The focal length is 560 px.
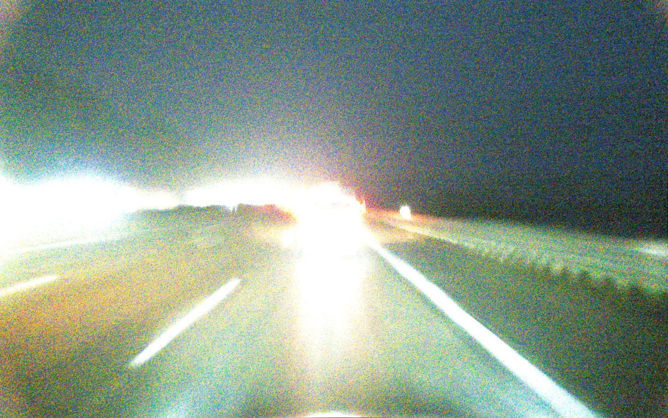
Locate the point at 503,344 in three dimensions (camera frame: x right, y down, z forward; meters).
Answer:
(1.92, 1.54, 6.55)

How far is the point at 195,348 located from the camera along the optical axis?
6.07m

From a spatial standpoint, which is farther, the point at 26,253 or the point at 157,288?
the point at 26,253

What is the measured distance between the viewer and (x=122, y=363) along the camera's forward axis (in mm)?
5543

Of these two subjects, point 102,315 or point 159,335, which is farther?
point 102,315

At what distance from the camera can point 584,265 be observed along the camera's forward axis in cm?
1175

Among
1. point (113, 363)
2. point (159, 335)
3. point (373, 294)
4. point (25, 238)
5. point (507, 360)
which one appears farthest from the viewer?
point (25, 238)

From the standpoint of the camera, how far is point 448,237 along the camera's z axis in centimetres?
2553

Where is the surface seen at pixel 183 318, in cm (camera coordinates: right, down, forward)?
(-211, 145, 759)

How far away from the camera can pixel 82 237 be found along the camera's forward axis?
24.3 meters

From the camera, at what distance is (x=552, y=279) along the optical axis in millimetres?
12962

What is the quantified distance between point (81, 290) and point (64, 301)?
90 cm

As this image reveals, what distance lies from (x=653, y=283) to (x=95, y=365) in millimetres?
8458

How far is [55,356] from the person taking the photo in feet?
18.9

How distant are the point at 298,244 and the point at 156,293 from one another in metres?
6.02

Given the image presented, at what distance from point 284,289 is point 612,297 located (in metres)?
6.02

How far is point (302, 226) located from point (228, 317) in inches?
315

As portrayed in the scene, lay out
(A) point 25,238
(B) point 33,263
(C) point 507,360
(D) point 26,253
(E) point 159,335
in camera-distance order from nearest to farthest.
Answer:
(C) point 507,360 < (E) point 159,335 < (B) point 33,263 < (D) point 26,253 < (A) point 25,238

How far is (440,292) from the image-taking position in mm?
10432

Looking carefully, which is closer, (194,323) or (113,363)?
(113,363)

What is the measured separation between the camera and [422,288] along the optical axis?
11.2m

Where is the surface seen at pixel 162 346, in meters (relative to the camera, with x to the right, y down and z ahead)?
(-1.95, 1.47, 6.17)

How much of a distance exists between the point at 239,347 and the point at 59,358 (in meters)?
1.80
